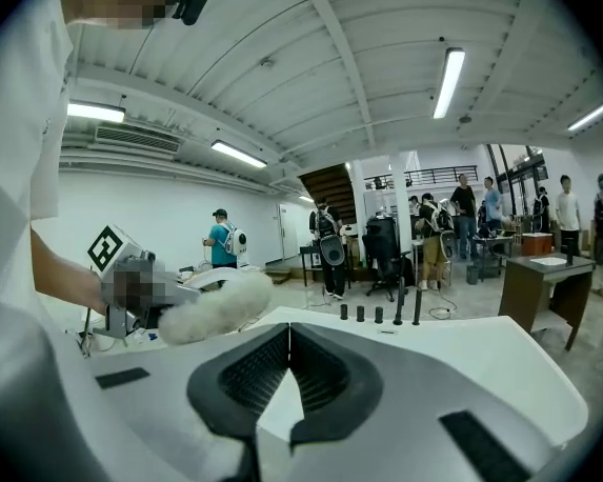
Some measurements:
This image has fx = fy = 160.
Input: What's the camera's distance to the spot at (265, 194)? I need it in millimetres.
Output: 4722 mm
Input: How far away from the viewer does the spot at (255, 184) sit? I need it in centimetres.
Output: 374.6 cm
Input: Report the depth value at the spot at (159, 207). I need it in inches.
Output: 85.1 in
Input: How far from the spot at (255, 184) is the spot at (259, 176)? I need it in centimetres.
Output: 33.2 cm
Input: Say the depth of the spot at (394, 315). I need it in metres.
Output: 1.718 m
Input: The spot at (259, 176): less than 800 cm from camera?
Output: Yes
